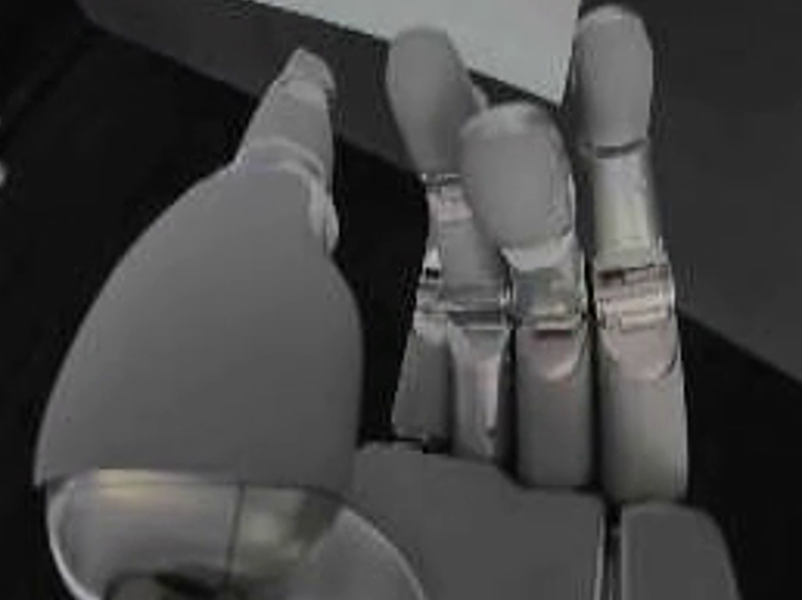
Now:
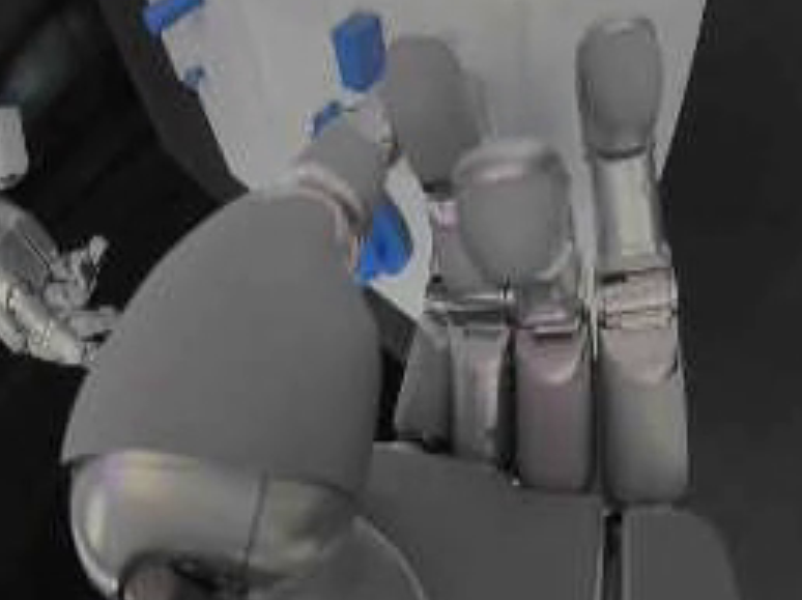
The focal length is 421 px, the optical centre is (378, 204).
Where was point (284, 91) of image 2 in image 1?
out of view
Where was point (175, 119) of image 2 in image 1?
out of view
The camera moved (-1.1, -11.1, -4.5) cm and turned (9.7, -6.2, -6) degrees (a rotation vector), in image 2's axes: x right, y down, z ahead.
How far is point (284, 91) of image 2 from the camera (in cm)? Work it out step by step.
Same point in image 1: out of view, so can't triangulate
Depth by eye: about 24.9 cm
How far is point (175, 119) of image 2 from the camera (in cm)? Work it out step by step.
Same point in image 1: out of view, so can't triangulate
Depth by eye: about 52.1 cm
